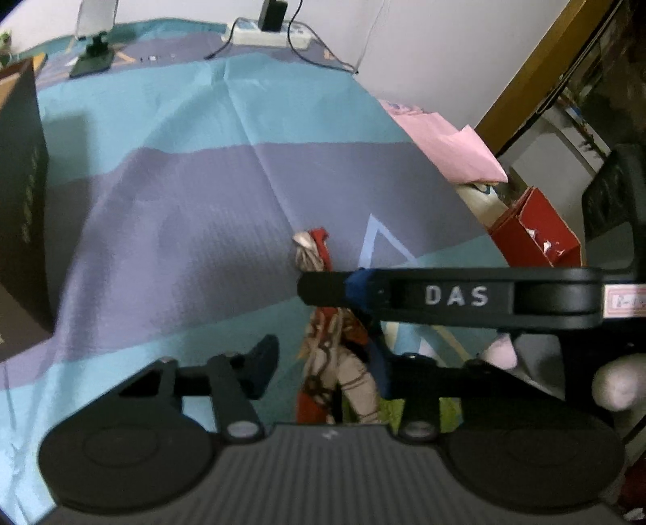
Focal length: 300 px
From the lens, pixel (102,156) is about 8 inches away.
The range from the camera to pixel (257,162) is 10 inches.
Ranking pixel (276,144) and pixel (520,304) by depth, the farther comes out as pixel (276,144).
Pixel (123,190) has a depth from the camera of 7 inches.
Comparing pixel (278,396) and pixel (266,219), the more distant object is pixel (266,219).
